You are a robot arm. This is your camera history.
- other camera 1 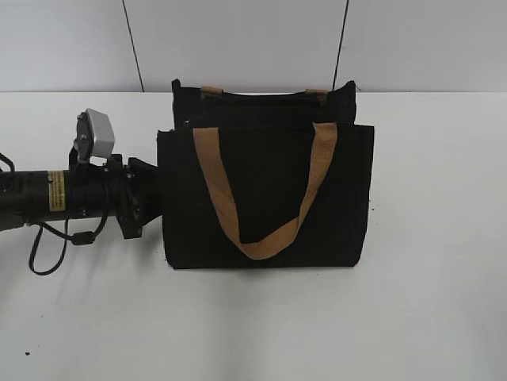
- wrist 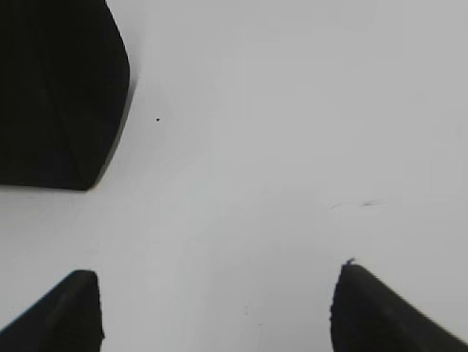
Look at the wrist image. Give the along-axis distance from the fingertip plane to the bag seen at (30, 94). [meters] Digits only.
0.256
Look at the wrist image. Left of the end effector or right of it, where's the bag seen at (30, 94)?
left
